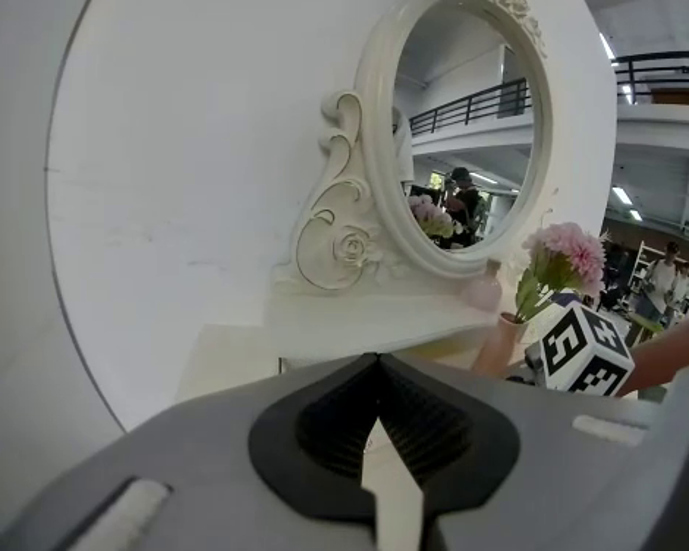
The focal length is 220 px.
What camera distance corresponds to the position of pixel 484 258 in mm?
429

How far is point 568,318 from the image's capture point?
0.498 feet

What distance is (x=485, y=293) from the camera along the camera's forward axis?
0.407m

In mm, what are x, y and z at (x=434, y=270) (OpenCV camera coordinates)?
(173, -8, 404)

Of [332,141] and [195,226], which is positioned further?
[195,226]

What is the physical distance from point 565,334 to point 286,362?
315 mm

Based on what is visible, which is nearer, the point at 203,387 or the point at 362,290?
the point at 203,387

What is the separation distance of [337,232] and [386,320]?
6.25 inches

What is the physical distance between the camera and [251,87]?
0.820 feet

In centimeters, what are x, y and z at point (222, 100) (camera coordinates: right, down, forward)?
(-18.8, -24.9, 25.0)

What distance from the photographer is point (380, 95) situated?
258mm

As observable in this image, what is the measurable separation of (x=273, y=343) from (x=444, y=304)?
33.7 cm

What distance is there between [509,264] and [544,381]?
0.356 metres

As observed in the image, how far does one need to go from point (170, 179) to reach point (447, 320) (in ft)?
1.684

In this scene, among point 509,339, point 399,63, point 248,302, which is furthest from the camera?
point 248,302

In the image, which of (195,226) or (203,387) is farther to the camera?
(195,226)

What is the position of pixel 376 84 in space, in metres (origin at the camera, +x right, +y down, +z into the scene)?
(0.039, -0.276, 0.250)

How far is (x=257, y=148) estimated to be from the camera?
293mm

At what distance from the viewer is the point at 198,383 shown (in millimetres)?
281

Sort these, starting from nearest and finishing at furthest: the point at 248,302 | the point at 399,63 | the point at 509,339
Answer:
the point at 399,63 → the point at 509,339 → the point at 248,302

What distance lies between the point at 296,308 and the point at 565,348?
33.7 centimetres

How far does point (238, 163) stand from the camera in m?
0.297

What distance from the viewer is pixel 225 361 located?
336 millimetres
